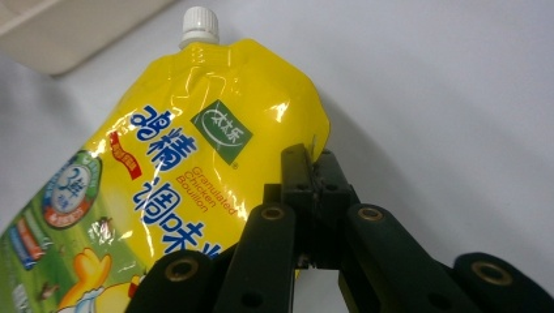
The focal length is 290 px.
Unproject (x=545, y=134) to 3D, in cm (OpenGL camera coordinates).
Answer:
(14.2, 1.1, -14.9)

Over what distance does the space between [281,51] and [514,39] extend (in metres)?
0.142

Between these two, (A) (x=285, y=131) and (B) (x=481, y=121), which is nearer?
(A) (x=285, y=131)

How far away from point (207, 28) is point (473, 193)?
0.548ft

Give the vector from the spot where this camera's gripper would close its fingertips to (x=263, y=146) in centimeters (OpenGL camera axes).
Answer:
(-1.4, 1.0, -0.8)

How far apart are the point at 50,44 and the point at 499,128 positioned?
0.282 metres

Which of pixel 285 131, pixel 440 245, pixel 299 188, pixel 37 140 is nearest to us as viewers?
pixel 299 188

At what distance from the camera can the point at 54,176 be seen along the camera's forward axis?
157mm

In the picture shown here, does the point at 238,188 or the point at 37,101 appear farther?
the point at 37,101

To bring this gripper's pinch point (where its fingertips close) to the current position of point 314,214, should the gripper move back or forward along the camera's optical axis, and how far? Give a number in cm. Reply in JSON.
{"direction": "back", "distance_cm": 3.5}

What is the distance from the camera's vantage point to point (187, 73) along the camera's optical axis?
0.151m

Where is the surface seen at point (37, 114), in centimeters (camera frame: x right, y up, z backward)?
(-17.9, 3.1, -21.1)

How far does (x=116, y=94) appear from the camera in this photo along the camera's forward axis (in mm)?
205

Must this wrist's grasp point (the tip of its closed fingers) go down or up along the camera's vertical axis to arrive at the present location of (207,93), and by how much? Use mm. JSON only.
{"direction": "up", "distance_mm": 39}

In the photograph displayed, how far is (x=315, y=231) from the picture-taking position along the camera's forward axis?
0.256ft

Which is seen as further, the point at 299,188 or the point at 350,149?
the point at 350,149

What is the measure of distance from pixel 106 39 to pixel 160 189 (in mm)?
147

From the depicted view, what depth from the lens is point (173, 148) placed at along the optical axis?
0.460ft

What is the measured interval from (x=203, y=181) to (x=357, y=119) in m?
0.096

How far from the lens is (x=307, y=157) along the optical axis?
0.098 m

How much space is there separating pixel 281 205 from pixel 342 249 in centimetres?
2.0

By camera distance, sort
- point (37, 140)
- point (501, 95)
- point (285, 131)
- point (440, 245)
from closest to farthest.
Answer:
point (285, 131) → point (440, 245) → point (501, 95) → point (37, 140)

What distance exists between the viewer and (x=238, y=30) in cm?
20.6

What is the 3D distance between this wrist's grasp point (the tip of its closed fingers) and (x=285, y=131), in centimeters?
1.8

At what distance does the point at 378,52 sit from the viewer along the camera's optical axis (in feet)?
0.598

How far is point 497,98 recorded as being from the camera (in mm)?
160

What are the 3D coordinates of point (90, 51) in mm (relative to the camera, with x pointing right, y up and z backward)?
(-138, 78, -210)
